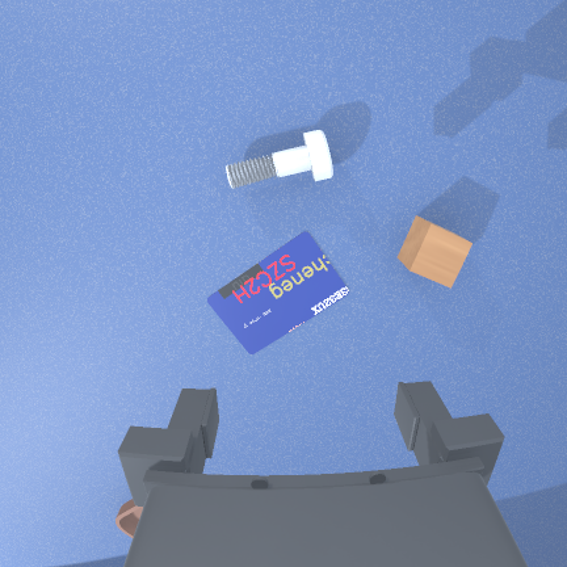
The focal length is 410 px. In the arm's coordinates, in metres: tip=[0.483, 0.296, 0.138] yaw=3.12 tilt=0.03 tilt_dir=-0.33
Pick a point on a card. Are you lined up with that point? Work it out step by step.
Card: pixel (278, 293)
Where the gripper would land: (301, 295)
Error right in the image ≈ -0.015 m
Error up in the image ≈ 0.002 m
Image right, in the arm's axes = (cos(yaw), sin(yaw)) = (cos(3.12), sin(3.12)) = (-1.000, 0.022)
Image up, in the arm's axes = (-sin(yaw), cos(yaw)) = (-0.022, -1.000)
Move = error right × image right + error up × image up = -0.015 × (-1.000, 0.022) + 0.002 × (-0.022, -1.000) = (0.015, -0.002) m
Goal = tip + move = (0.483, 0.296) + (0.015, -0.002) = (0.498, 0.294) m
Length of the move = √(0.015² + (-0.002)²) = 0.015 m
Lined up (within 0.02 m)? 0.015 < 0.02, so yes
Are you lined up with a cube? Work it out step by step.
Cube: pixel (433, 252)
Where the gripper would land: (301, 295)
Error right in the image ≈ 0.081 m
Error up in the image ≈ 0.038 m
Image right, in the arm's axes = (cos(yaw), sin(yaw)) = (cos(3.12), sin(3.12)) = (-1.000, 0.022)
Image up, in the arm's axes = (-sin(yaw), cos(yaw)) = (-0.022, -1.000)
Move = error right × image right + error up × image up = 0.081 × (-1.000, 0.022) + 0.038 × (-0.022, -1.000) = (-0.082, -0.036) m
Goal = tip + move = (0.483, 0.296) + (-0.082, -0.036) = (0.401, 0.260) m
Length of the move = √((-0.082)² + (-0.036)²) = 0.090 m
Lined up (within 0.02 m)? 0.090 ≥ 0.02, so no
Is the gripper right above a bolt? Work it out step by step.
Bolt: pixel (286, 163)
Where the gripper would land: (301, 295)
Error right in the image ≈ -0.008 m
Error up in the image ≈ 0.091 m
Image right, in the arm's axes = (cos(yaw), sin(yaw)) = (cos(3.12), sin(3.12)) = (-1.000, 0.022)
Image up, in the arm's axes = (-sin(yaw), cos(yaw)) = (-0.022, -1.000)
Move = error right × image right + error up × image up = -0.008 × (-1.000, 0.022) + 0.091 × (-0.022, -1.000) = (0.006, -0.091) m
Goal = tip + move = (0.483, 0.296) + (0.006, -0.091) = (0.489, 0.205) m
Length of the move = √(0.006² + (-0.091)²) = 0.091 m
Lined up (within 0.02 m)? 0.091 ≥ 0.02, so no
